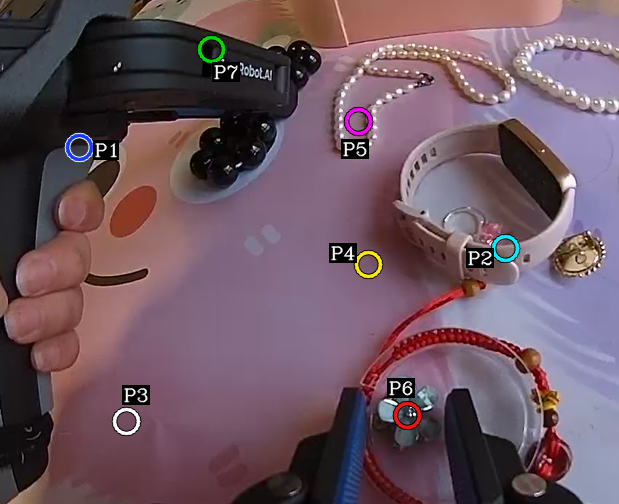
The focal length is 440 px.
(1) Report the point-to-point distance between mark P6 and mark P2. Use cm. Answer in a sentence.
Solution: A straight line from mark P6 to mark P2 would be 5.9 cm long.
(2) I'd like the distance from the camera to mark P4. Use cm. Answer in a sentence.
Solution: In this image, the depth of mark P4 is roughly 16.1 cm.
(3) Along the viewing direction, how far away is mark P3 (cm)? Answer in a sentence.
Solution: The camera's distance to mark P3 comes out to 16.2 cm.
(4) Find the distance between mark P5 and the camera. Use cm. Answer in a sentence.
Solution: Looking through the camera, mark P5 is about 20.6 cm away.
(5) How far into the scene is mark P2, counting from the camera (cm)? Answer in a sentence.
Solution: The distance from the camera to mark P2 is 12.2 cm.
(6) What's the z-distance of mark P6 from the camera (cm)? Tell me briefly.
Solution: The camera is separated from mark P6 by 12.2 cm.
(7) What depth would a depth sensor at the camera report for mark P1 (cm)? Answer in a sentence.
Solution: From the look of it, mark P1 is 12.1 cm from the camera.
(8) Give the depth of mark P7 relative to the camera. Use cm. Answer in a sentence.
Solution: The distance from the camera to mark P7 is 11.1 cm.
